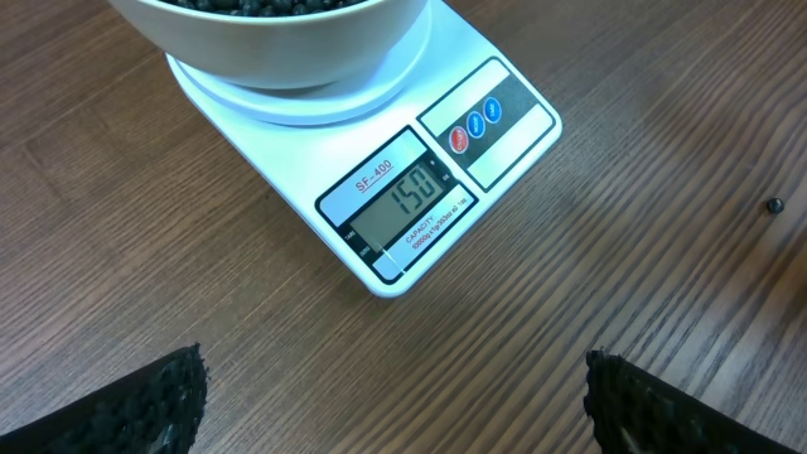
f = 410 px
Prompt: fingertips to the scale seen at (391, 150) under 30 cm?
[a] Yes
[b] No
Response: [a] Yes

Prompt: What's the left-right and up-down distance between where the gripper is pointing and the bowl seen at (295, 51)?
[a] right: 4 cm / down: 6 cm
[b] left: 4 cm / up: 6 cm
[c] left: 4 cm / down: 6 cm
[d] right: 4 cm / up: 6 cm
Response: [b] left: 4 cm / up: 6 cm

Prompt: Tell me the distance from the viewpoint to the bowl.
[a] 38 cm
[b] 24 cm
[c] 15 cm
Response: [c] 15 cm

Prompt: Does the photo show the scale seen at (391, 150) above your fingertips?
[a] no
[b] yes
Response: [b] yes

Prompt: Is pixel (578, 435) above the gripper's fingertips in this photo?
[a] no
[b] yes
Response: [a] no

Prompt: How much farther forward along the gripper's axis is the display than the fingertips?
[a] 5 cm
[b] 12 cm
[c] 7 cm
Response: [b] 12 cm

